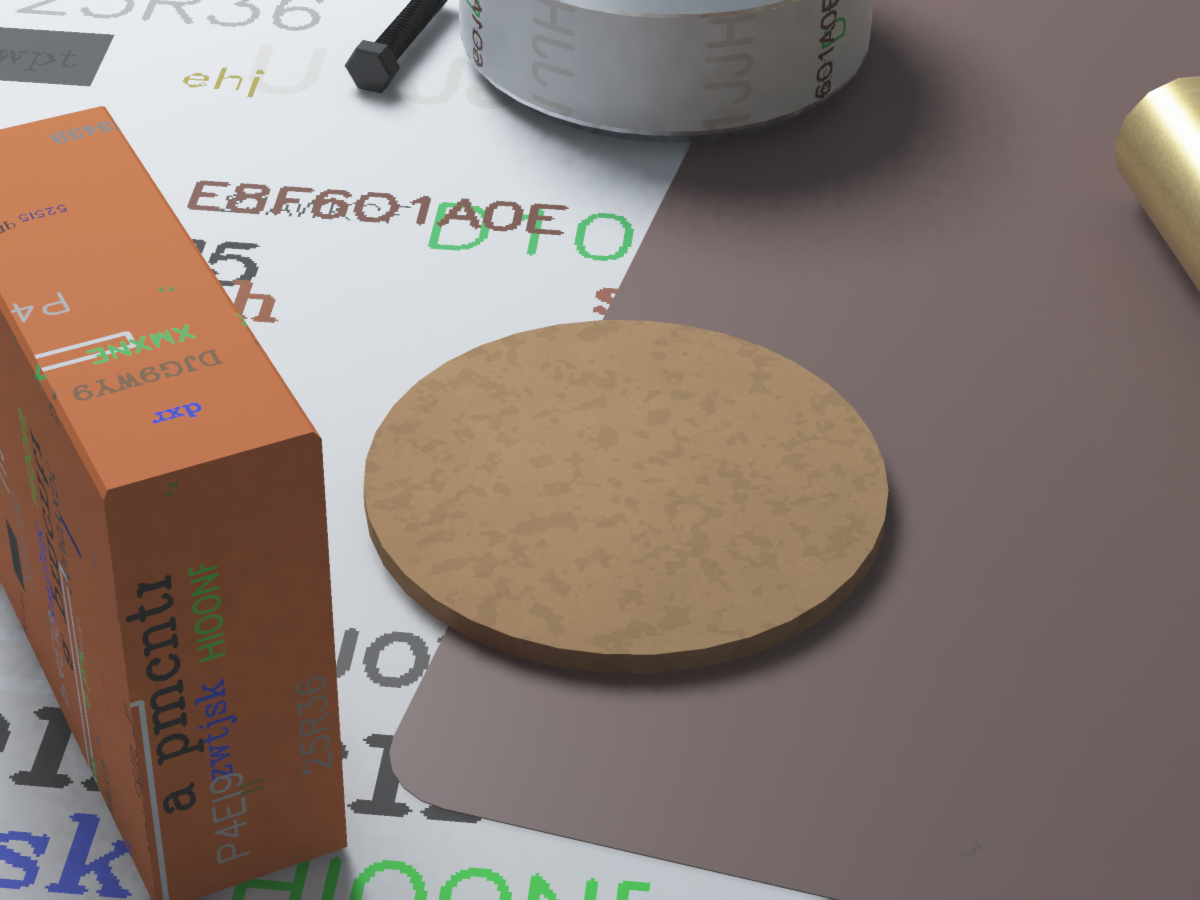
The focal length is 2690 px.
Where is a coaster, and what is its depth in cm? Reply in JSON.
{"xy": [625, 496], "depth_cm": 43.9}
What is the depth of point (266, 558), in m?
0.344
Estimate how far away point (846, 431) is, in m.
0.454
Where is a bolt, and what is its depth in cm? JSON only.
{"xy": [389, 46], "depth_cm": 54.4}
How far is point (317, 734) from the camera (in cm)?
36.7
